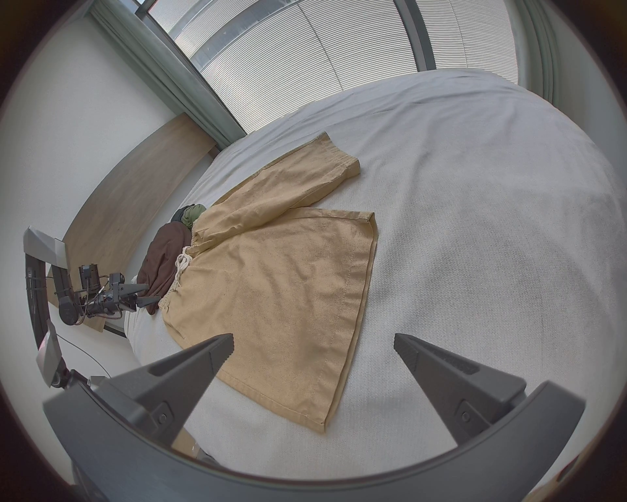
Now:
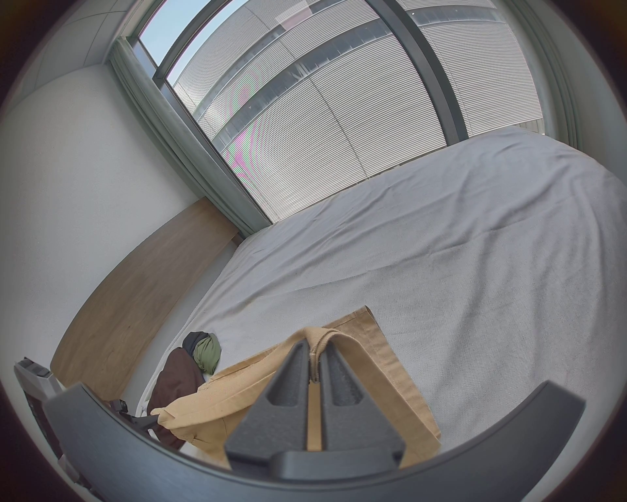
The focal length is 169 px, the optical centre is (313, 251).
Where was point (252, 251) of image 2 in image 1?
[230, 153]
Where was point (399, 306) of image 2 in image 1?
[339, 136]
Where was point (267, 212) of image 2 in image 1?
[244, 126]
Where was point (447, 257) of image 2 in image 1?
[377, 115]
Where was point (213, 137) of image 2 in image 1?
[194, 57]
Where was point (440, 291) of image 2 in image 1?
[366, 126]
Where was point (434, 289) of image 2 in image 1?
[363, 126]
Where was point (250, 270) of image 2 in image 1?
[229, 162]
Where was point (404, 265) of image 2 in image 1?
[347, 122]
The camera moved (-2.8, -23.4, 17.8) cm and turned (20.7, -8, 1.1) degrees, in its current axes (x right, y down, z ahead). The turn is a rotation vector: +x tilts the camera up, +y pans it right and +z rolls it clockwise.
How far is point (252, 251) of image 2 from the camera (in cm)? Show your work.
In image 1: (230, 153)
Lens distortion: too large to triangulate
Depth ≈ 97.5 cm
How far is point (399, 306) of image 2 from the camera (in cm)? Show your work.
In image 1: (339, 136)
Lens distortion: too large to triangulate
Depth ≈ 26.3 cm
